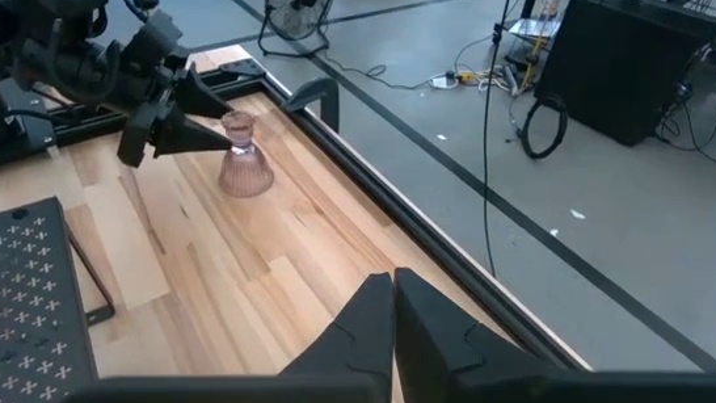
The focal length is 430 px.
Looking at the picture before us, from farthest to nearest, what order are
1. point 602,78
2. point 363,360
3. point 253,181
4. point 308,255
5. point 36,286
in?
point 602,78
point 253,181
point 308,255
point 36,286
point 363,360

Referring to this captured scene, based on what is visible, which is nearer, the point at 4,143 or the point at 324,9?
the point at 4,143

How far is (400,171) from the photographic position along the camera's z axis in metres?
1.947

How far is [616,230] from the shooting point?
68.95 inches

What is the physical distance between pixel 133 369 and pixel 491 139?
2063 mm

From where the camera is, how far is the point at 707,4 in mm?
2455

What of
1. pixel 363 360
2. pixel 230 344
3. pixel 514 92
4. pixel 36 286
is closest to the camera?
pixel 363 360

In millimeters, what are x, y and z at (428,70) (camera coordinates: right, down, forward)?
(439, -822, 2695)

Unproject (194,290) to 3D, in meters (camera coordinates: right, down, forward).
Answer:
(-0.165, 0.090, 0.424)

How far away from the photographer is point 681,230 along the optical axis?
177.7cm

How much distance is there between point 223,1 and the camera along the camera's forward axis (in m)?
3.381

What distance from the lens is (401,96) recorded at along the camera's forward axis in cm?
245.1

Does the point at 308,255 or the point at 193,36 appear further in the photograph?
the point at 193,36

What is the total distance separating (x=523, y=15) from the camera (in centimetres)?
303.2

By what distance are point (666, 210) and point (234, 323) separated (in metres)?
2.076

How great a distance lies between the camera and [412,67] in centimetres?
271.7

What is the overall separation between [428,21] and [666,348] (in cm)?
271.2

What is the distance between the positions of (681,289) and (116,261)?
184.0 cm

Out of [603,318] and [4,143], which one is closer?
[4,143]

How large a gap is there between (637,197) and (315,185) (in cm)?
189.4

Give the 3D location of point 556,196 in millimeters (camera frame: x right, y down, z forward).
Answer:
(879, -23, 1886)

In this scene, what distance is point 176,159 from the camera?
57.3 centimetres

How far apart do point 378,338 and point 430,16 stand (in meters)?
3.648
